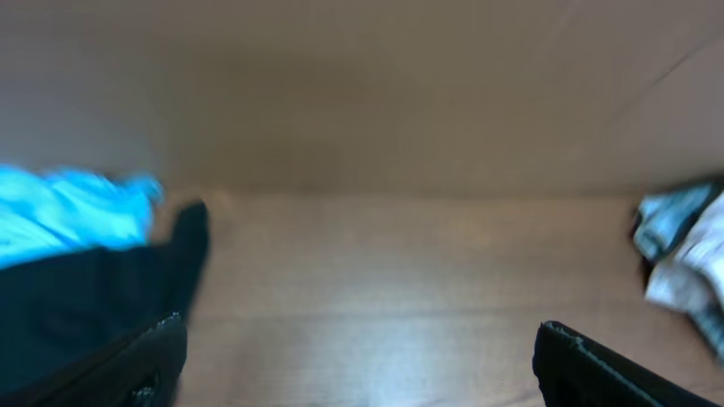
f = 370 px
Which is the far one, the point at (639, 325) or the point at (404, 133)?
point at (639, 325)
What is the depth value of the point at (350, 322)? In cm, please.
41.2
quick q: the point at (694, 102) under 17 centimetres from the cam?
no
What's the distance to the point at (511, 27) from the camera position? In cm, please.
26.9
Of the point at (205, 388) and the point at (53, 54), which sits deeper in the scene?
point at (205, 388)
